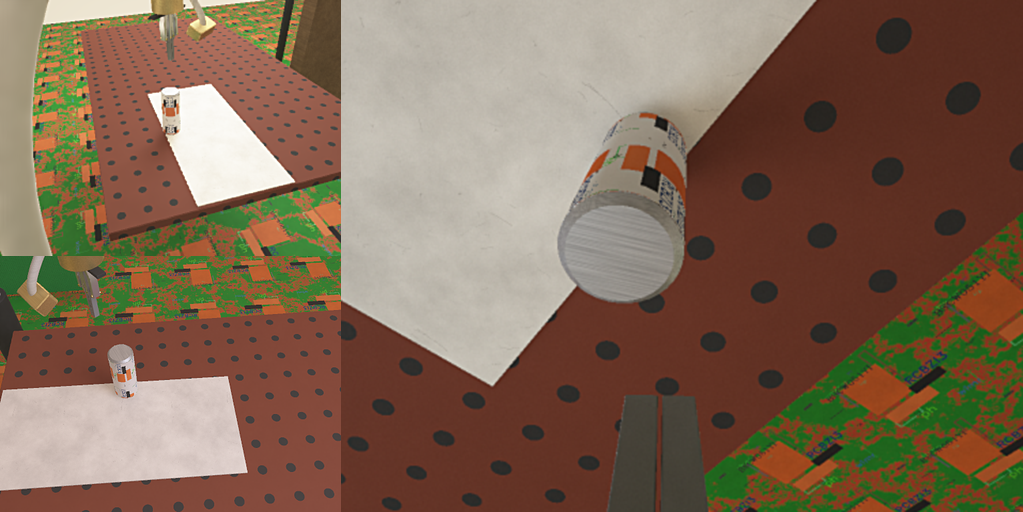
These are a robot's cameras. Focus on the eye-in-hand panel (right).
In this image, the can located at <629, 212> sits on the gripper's left.
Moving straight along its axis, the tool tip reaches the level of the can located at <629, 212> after 4.2 in.
